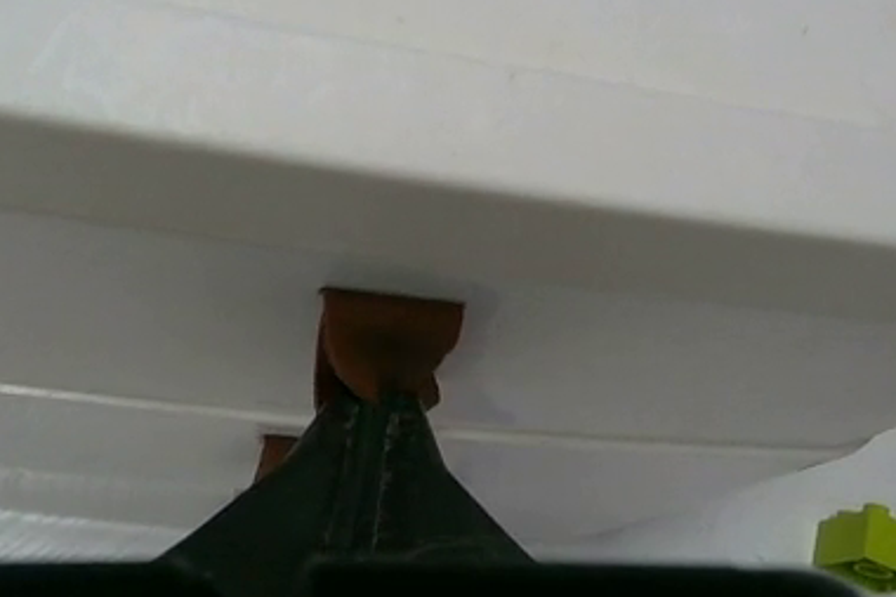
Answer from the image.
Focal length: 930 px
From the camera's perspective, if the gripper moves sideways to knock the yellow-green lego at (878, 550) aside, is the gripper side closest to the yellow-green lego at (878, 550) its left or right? right
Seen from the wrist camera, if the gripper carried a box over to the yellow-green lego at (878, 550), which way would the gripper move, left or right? right
